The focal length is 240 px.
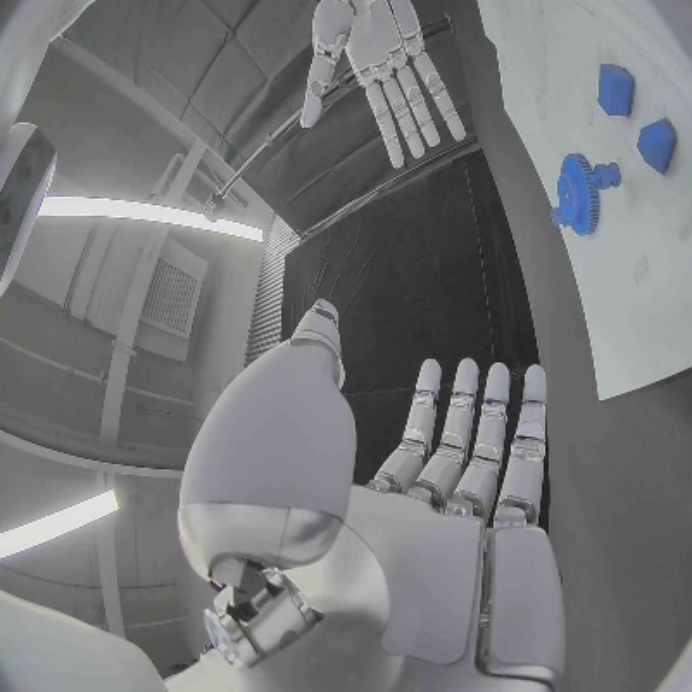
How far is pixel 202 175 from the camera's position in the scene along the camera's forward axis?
217.4 centimetres

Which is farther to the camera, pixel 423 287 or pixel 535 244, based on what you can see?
pixel 423 287

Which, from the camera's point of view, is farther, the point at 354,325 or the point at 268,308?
the point at 268,308

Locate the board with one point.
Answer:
(665, 285)

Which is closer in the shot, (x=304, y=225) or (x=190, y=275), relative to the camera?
(x=304, y=225)

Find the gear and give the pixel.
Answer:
[580, 197]

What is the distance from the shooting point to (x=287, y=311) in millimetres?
1288

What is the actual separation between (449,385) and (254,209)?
275.1 cm

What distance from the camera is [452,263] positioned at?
816 mm

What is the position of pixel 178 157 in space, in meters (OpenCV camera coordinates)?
(-1.880, -1.681, 1.929)

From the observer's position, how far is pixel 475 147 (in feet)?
2.83

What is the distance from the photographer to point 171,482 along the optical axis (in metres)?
1.36

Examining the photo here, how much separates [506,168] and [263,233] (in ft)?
5.99

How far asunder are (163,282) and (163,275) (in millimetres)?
52

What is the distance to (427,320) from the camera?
2.778ft

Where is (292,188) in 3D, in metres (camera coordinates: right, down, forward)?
(-0.323, -0.747, 1.262)

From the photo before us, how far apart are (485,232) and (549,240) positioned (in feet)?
1.98

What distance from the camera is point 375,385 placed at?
90.5 centimetres

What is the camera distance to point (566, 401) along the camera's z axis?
23.8 centimetres
